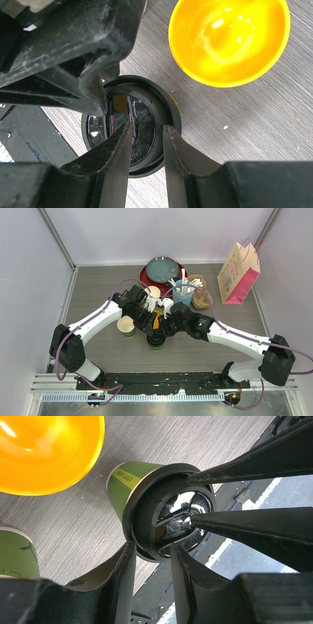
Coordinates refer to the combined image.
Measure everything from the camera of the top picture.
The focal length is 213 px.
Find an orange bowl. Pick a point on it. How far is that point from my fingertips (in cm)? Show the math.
Where the fingertips would meet: at (146, 130), depth ≈ 14.9 cm
Orange bowl: at (229, 30), depth ≈ 23.7 cm
Ahead = object depth − fingertip depth = 23.7 − 14.9 = 8.8 cm
Right of the fingertips ≈ 9.2 cm
Down from the fingertips ≈ -10.2 cm
Total distance = √(ahead² + right² + down²) = √(8.8² + 9.2² + (-10.2)²) = 16.3 cm
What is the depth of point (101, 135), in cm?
17.5
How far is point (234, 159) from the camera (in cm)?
25.9
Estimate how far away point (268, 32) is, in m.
0.210
